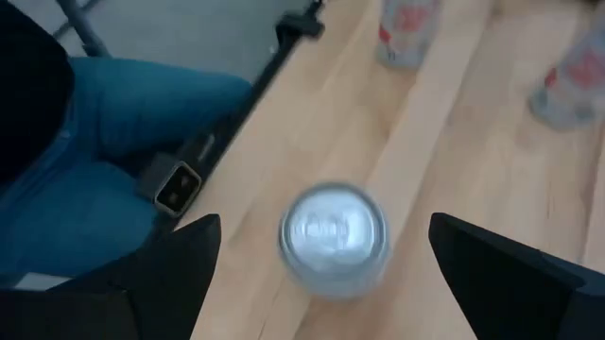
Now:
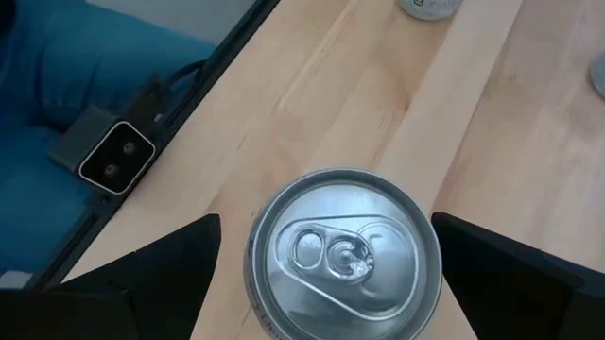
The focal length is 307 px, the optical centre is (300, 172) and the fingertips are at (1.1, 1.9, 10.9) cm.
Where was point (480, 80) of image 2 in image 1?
[444, 112]
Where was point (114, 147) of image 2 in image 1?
[175, 181]
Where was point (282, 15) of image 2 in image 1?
[289, 75]
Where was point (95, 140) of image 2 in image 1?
[165, 177]
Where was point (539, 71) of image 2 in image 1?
[490, 100]
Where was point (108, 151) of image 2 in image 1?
[171, 184]
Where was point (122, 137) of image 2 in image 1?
[180, 173]
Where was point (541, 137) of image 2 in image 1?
[493, 152]
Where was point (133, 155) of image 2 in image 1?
[187, 185]
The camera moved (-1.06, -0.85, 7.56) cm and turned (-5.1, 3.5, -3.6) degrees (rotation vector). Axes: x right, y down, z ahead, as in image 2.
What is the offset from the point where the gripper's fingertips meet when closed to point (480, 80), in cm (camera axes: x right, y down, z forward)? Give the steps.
Same point in image 1: (444, 112)
Lens distortion: small
Corrected for the turn = (444, 112) rotated by (5.1, -3.5, 3.6) degrees = (429, 94)
Parallax in x = 429 − 480 = -51 px
Pixels from centre = 429 − 300 = 129 px
Depth = (focal length × move right − pixels from centre × move ahead) / parallax = (307 × (-1.06) − 129 × 7.56) / (-51) = (-325.42 − 975.24) / (-51) = -1300.66 / (-51) = 25.5 cm
Right of the camera ≈ 15.2 cm
Down from the camera ≈ -7.7 cm
From the fingertips = (right, down, depth) − fingertips = (15.2, -7.7, 25.5) − (1.1, 1.9, 10.9) = (14.1, -9.6, 14.6) cm
Would closing now pinch that exact spot? no
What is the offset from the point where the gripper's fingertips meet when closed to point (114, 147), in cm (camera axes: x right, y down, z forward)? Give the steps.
Same point in image 1: (175, 181)
Lens distortion: small
Corrected for the turn = (175, 181) rotated by (5.1, -3.5, 3.6) degrees = (153, 145)
Parallax in x = 153 − 114 = 39 px
Pixels from centre = 153 − 300 = -147 px
Depth = (focal length × move right − pixels from centre × move ahead) / parallax = (307 × (-1.06) − (-147) × 7.56) / 39 = (-325.42 − (-1111.32)) / 39 = 785.9 / 39 = 20.2 cm
Right of the camera = (x − centre x) × depth / focal length = (114 − 300) × 20.2 / 307 = -12.2 cm
Down from the camera = (y − centre y) × depth / focal length = (147 − 172) × 20.2 / 307 = -1.6 cm
From the fingertips = (right, down, depth) − fingertips = (-12.2, -1.6, 20.2) − (1.1, 1.9, 10.9) = (-13.3, -3.5, 9.3) cm
Would closing now pinch that exact spot? no
